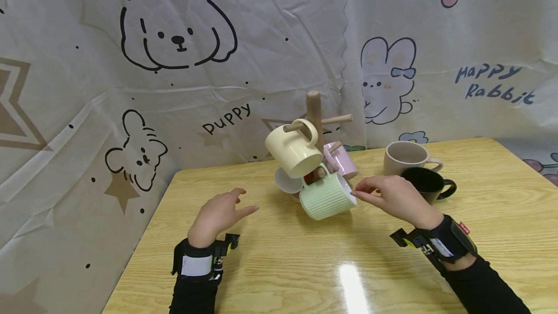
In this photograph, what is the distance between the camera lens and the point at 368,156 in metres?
0.664

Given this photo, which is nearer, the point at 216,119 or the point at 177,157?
the point at 216,119

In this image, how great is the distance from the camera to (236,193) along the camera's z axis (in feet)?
1.350

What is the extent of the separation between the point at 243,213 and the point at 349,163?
0.292 metres

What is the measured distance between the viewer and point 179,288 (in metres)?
0.324

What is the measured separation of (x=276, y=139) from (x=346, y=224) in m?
0.279

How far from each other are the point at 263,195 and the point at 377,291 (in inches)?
13.48

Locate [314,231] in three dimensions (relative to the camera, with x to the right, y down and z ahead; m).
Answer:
(0.071, 0.188, 0.498)

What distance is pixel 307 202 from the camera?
1.474 feet

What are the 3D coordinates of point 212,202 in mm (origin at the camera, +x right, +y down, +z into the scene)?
(-125, 88, 381)

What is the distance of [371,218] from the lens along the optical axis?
0.496 meters

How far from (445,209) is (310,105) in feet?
1.368

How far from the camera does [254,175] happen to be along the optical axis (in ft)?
2.185

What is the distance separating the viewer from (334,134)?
2.119ft

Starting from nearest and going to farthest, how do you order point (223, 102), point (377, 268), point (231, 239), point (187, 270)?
point (187, 270) → point (231, 239) → point (377, 268) → point (223, 102)

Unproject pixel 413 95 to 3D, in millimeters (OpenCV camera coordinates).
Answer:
(335, -176, 560)

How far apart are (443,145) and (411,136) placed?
9.6 cm

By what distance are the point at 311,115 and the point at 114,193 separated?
0.469m

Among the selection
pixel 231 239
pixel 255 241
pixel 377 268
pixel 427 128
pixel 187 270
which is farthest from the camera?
pixel 427 128

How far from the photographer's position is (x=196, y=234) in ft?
1.076

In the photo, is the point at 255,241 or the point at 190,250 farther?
the point at 255,241

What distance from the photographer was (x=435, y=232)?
0.999 ft

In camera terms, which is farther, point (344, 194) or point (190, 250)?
point (344, 194)
